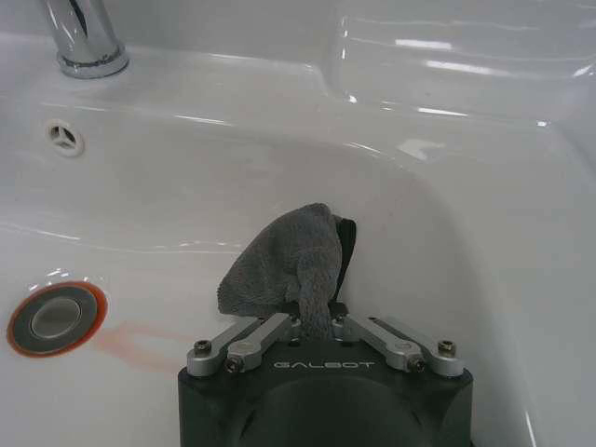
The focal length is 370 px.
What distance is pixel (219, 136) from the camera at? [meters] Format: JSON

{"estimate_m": 0.252}

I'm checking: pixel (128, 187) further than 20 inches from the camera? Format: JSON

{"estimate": false}

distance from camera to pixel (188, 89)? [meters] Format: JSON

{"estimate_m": 0.277}

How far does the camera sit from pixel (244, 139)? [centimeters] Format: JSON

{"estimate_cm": 25.1}

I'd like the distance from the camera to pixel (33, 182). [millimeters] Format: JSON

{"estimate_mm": 292}

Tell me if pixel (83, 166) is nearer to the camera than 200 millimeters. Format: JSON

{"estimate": false}

